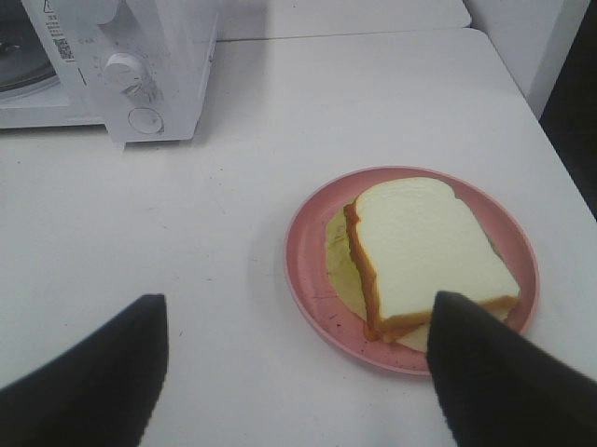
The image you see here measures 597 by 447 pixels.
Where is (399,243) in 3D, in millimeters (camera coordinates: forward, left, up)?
(374, -82, -30)

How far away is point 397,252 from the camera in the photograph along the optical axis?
369mm

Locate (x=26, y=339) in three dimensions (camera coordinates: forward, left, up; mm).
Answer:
(394, 227, -112)

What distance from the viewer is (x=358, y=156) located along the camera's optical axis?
0.524 meters

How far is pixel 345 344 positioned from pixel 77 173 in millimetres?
357

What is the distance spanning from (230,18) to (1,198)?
0.439 m

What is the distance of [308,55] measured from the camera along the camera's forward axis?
26.38 inches

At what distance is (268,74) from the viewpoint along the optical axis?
0.643m

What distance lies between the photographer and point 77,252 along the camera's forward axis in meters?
0.453

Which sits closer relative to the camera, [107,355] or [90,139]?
[107,355]

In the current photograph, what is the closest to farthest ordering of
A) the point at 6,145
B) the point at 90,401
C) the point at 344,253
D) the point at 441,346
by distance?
the point at 90,401 < the point at 441,346 < the point at 344,253 < the point at 6,145

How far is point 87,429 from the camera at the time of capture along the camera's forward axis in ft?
0.250

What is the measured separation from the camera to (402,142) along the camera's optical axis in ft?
1.761

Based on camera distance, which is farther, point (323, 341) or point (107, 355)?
point (323, 341)

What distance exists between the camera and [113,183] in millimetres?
514

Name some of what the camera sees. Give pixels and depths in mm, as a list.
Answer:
- round pink plate (308,270): 416 mm

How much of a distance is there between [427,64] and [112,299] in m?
0.496

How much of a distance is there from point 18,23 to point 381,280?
631 mm
